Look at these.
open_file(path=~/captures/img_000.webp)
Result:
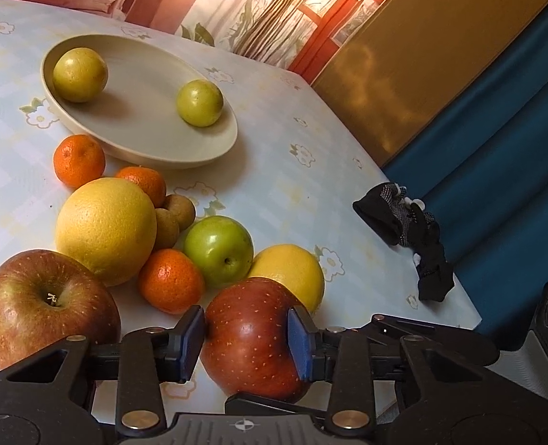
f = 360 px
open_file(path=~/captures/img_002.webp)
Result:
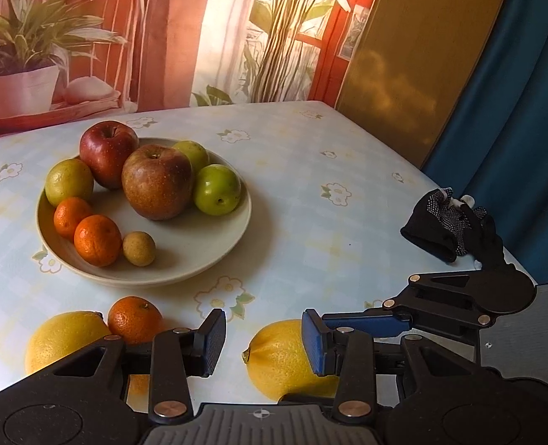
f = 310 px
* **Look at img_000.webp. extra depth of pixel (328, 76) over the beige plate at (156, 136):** 55.3 centimeters
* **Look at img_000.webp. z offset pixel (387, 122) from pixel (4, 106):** 69.9 centimeters
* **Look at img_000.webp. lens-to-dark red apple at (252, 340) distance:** 14.8 centimeters
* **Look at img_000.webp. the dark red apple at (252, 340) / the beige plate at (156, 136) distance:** 21.5 centimeters
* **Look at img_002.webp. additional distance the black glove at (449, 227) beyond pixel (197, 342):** 24.4 centimeters
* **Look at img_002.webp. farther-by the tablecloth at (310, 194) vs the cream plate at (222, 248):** 11.8 centimeters
